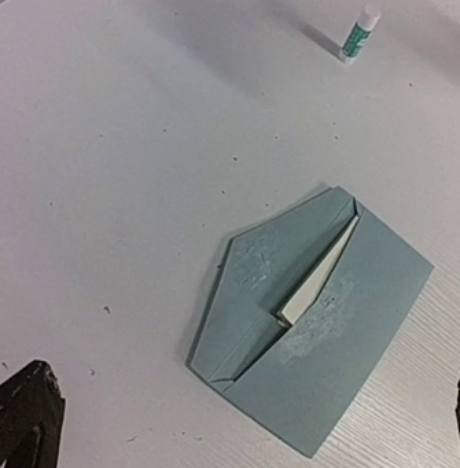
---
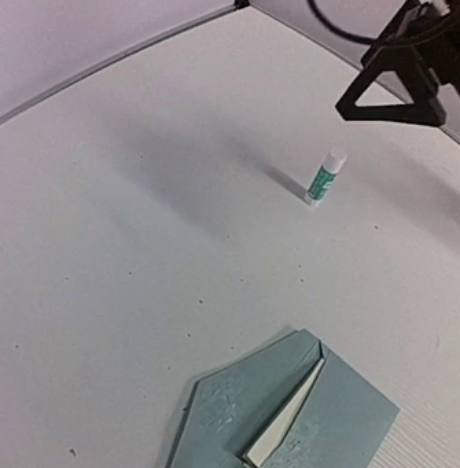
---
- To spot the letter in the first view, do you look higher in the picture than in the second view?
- yes
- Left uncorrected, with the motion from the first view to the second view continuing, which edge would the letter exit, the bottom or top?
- bottom
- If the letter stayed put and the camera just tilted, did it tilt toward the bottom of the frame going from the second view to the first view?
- yes
